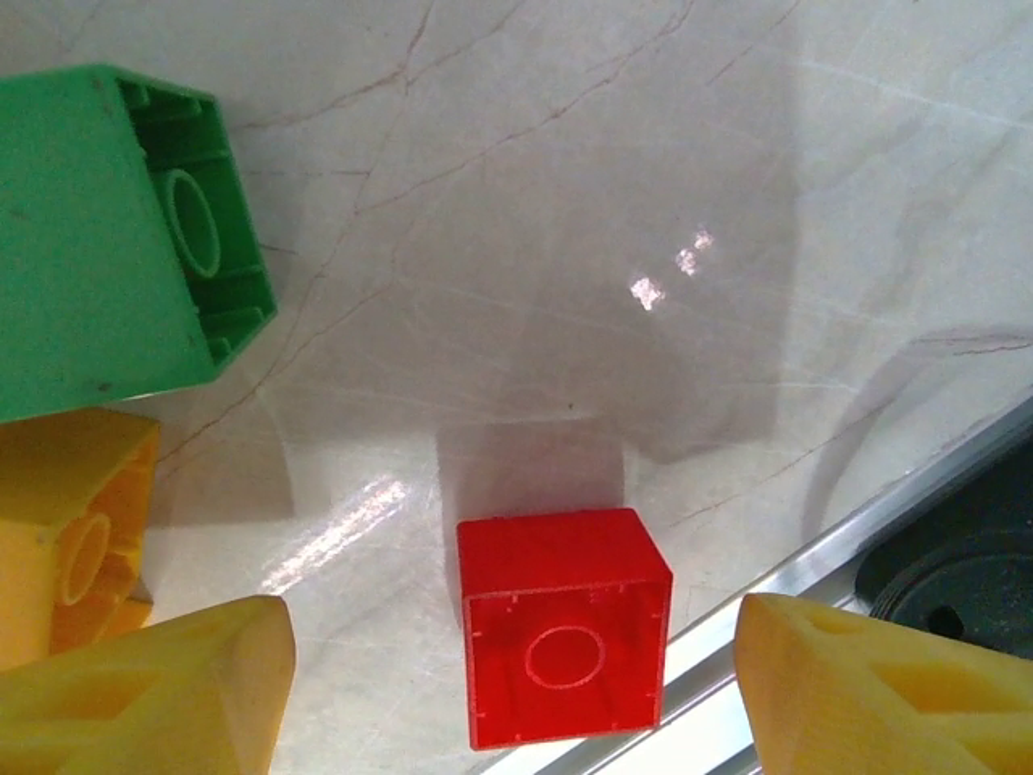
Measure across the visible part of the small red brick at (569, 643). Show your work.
Real span ≈ 3.8 cm
Edge pixels: (561, 512), (575, 738)
Apparent span = √((575 − 561)² + (738 − 512)²) = 226 px
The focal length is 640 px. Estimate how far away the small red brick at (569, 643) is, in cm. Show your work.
Distance from the camera = focal length × real span ÷ apparent span = 640 × 3.8 ÷ 226 = 10.8 cm
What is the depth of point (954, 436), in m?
0.12
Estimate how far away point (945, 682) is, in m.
0.07
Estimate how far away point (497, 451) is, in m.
0.11
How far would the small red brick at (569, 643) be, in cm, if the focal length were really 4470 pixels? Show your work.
Distance from the camera = focal length × real span ÷ apparent span = 4470 × 3.8 ÷ 226 = 75.2 cm
